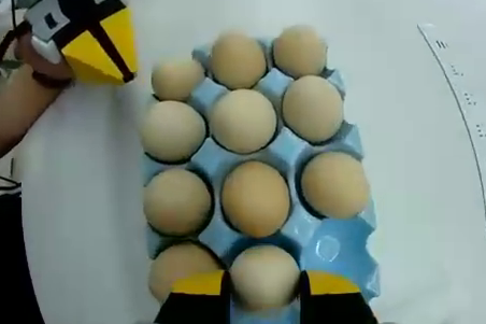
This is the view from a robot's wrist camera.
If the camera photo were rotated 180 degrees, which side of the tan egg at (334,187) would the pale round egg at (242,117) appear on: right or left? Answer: right
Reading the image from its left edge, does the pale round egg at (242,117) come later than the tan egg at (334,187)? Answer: no
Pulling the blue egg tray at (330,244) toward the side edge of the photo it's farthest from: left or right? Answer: left
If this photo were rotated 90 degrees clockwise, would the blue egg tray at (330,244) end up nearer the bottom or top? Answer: bottom
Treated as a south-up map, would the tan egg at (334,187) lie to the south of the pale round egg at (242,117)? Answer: no
